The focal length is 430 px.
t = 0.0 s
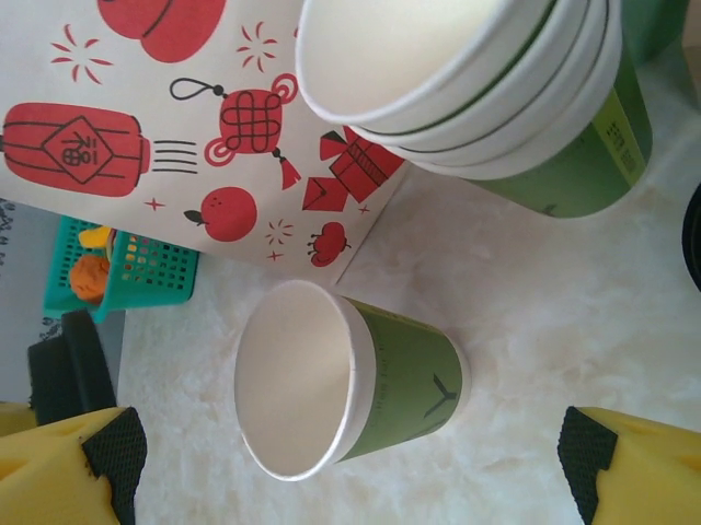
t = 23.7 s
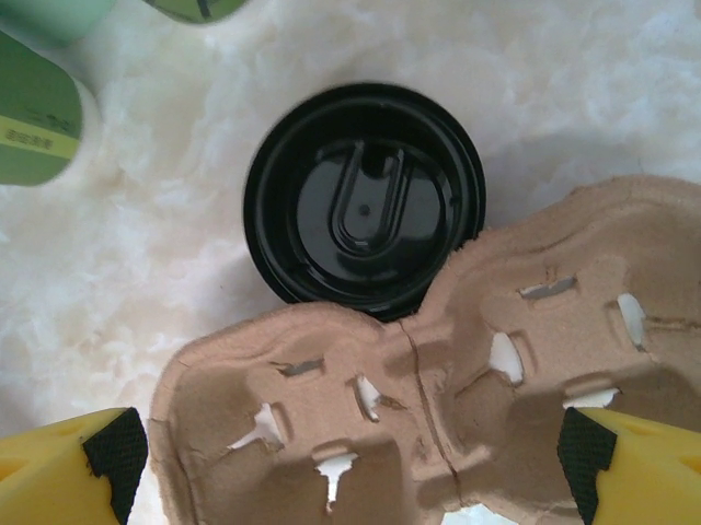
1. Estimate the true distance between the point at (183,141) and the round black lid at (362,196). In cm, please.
10.3 cm
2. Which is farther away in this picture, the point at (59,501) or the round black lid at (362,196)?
the round black lid at (362,196)
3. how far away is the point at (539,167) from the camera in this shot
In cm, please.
17.5 cm
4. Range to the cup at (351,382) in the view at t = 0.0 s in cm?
16.5 cm
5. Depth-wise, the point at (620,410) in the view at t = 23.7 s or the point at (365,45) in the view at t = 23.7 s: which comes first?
the point at (620,410) in the view at t = 23.7 s
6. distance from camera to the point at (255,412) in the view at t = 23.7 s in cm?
20.3 cm
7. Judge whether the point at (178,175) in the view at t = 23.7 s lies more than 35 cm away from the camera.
no
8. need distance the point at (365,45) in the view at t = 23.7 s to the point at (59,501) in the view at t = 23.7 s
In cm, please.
19.1 cm
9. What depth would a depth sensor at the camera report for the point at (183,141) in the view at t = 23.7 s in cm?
21.3 cm
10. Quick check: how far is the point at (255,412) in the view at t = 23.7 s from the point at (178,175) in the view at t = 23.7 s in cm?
12.2 cm
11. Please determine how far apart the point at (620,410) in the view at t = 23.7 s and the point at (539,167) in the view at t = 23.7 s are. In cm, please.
10.1 cm
